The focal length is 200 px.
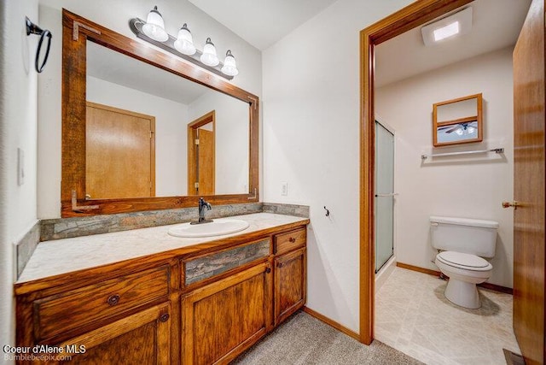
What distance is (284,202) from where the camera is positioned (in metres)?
1.89

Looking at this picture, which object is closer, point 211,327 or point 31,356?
point 31,356

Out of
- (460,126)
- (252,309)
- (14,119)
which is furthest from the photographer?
(460,126)

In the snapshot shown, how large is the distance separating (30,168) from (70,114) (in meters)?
0.37

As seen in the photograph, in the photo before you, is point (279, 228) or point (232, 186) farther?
point (232, 186)

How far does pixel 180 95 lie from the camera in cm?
151

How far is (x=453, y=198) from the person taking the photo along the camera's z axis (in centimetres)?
226

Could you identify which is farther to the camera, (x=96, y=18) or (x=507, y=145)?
(x=507, y=145)

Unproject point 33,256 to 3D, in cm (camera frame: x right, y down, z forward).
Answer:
(-93, 29, 79)

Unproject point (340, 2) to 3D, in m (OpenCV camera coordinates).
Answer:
(0.51, -1.34, 1.50)

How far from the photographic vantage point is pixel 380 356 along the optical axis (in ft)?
4.19

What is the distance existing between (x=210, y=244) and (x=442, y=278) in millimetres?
2672

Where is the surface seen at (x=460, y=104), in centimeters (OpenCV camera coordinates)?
(207, -86, 222)

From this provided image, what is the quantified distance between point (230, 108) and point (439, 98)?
2410 millimetres

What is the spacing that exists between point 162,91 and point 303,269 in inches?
68.4

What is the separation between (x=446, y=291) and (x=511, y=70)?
2239mm

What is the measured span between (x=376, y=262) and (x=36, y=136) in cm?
274

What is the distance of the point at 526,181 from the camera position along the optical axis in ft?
3.74

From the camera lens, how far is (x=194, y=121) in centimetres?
159

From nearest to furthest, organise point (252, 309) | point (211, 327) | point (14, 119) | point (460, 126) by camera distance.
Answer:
point (14, 119) < point (211, 327) < point (252, 309) < point (460, 126)

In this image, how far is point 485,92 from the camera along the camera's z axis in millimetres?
2094

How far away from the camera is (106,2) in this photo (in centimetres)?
115

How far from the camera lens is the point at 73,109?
1.06 m
